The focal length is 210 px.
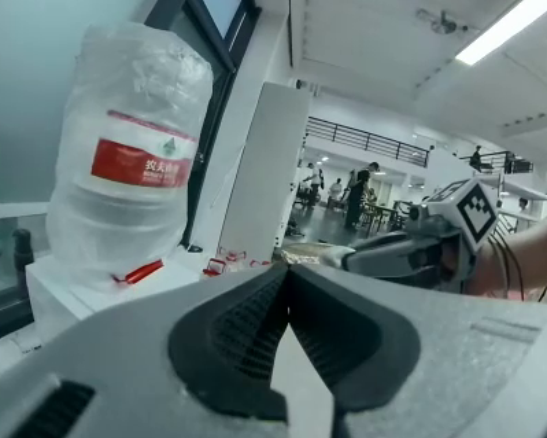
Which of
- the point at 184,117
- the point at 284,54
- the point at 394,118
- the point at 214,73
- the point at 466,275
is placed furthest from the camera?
the point at 394,118

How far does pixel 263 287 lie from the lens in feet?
0.33

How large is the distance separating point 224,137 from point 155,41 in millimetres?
1385

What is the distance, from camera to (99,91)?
214 millimetres

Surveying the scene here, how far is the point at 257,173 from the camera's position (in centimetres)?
156.3

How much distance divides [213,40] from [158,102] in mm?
1153

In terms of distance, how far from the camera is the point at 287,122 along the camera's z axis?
1.46 meters

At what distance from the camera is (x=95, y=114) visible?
22.3 cm

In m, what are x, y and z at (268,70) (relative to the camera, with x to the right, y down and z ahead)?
(-0.060, -1.217, 1.428)

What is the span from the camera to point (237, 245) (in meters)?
1.67

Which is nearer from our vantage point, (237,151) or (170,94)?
(170,94)

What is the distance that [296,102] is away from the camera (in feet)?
4.67

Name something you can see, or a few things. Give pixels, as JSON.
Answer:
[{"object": "ceiling strip light", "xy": [514, 19]}]

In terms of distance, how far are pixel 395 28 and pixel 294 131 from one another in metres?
1.59

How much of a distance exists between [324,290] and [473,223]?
21.1cm

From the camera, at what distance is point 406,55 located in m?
1.63

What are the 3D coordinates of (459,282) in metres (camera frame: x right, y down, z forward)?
(0.202, 0.083, 0.186)

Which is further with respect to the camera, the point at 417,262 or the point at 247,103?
the point at 247,103
